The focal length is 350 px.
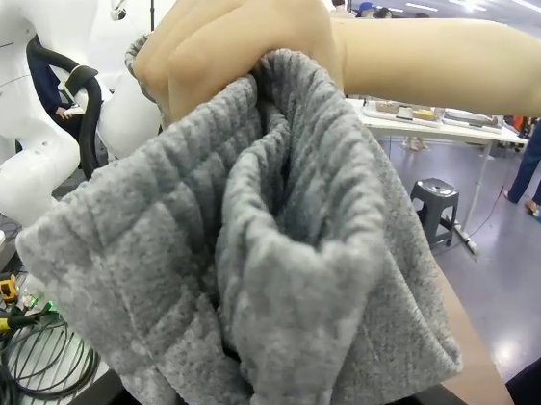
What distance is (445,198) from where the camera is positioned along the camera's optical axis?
1986 millimetres

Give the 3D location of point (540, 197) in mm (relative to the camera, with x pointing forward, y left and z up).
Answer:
(2508, -2477, 38)

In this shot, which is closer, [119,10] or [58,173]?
[58,173]

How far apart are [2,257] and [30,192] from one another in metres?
0.41

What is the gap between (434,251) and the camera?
2.16m

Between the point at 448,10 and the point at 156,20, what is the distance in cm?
474.4

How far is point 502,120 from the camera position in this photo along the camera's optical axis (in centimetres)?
174.5

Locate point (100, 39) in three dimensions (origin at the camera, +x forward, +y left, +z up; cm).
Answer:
(202.5, 117.7, 112.5)

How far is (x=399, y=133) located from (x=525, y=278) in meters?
1.39

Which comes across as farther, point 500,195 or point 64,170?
point 500,195

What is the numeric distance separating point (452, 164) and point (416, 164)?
1.722 feet

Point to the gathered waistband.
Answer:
[269, 249]

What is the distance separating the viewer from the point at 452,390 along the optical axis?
0.42 m

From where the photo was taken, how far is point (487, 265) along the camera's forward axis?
2.02 m

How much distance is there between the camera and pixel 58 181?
626 mm

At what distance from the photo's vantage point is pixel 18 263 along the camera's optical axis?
79.5 centimetres

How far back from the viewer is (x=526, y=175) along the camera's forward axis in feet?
8.31

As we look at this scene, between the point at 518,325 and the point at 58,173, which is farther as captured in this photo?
the point at 518,325
